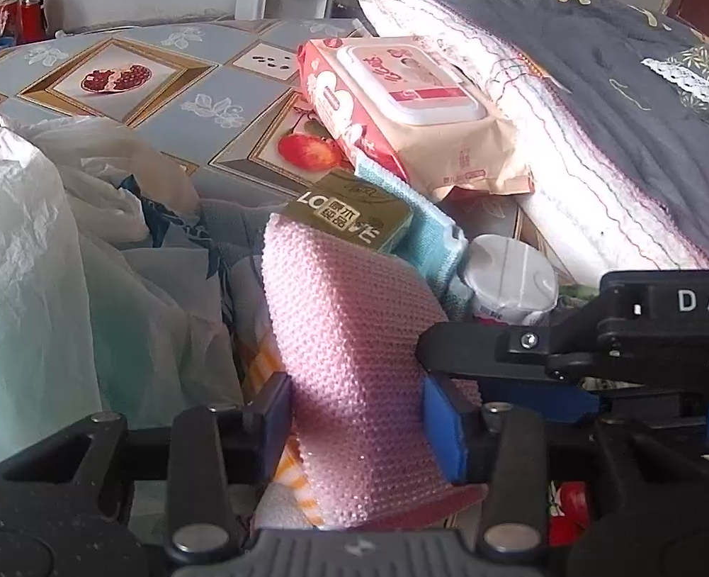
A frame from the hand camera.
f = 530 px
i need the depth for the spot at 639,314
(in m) 0.115
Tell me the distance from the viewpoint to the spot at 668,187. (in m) 0.348
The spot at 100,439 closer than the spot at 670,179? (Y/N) Y
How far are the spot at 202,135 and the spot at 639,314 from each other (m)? 0.331
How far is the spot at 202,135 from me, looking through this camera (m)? 0.366
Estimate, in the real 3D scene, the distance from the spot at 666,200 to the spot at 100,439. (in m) 0.370
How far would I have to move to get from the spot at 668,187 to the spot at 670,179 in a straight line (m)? 0.030
